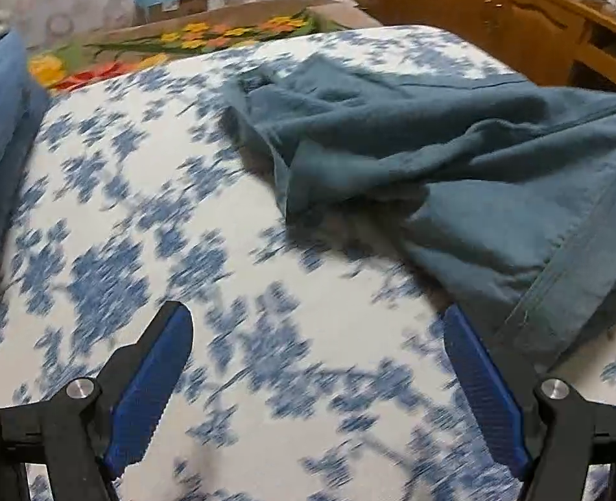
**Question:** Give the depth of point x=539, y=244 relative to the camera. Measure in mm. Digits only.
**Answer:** 144

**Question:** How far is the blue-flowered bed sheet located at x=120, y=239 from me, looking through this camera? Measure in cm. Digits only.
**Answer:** 21

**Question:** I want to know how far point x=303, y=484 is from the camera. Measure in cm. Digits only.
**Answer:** 14

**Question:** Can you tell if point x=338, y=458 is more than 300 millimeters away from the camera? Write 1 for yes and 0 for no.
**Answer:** 0

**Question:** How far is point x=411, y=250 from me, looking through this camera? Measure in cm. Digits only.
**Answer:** 20

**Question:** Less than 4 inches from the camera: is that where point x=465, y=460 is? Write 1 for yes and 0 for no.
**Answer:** 0

